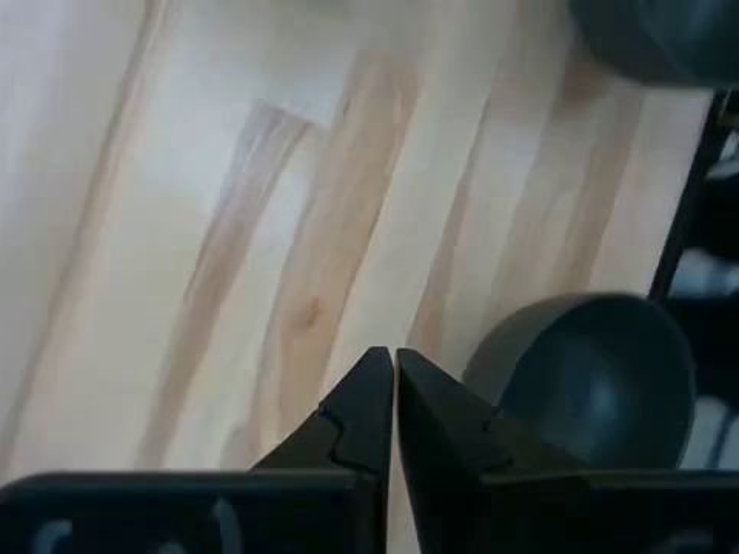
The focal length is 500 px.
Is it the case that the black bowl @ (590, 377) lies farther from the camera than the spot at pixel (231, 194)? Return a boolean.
True
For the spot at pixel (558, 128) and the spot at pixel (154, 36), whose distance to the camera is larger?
The spot at pixel (558, 128).
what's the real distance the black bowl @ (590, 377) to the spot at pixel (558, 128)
16.4 centimetres.
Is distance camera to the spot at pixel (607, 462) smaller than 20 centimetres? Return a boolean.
False
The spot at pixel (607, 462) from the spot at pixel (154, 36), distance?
35.3 centimetres.
